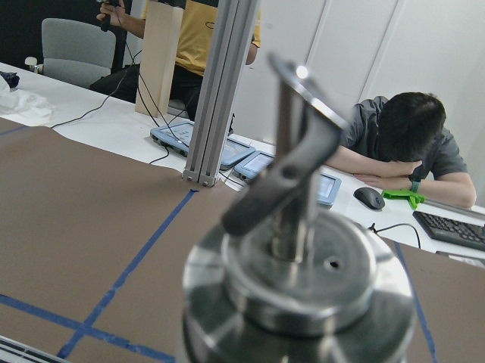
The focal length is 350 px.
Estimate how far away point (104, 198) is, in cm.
57.7
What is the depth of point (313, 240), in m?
0.151
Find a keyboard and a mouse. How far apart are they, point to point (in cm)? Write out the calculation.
Keyboard: at (442, 228), depth ≈ 99.4 cm
Mouse: at (366, 194), depth ≈ 107.9 cm
Gap in the image plane ≈ 20.8 cm
Depth gap = 107.9 - 99.4 = 8.5 cm
Distance = sqrt(gap in the image plane^2 + depth gap^2) = sqrt(20.8^2 + 8.5^2) = 22.5 cm
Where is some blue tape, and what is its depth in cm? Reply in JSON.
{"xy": [427, 330], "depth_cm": 47.6}
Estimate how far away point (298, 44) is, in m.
2.335
